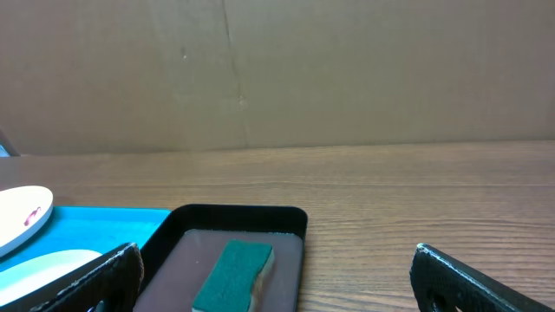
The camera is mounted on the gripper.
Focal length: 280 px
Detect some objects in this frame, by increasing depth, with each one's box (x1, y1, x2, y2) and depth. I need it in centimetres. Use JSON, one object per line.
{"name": "green sponge", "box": [193, 240, 274, 312], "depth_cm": 27.4}
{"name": "white plate", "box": [0, 250, 101, 307], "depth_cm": 34.1}
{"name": "black tray", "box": [140, 205, 308, 309], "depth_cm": 37.4}
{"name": "blue tray", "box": [0, 206, 170, 272], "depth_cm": 42.5}
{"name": "white plate", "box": [0, 186, 53, 257], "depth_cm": 47.8}

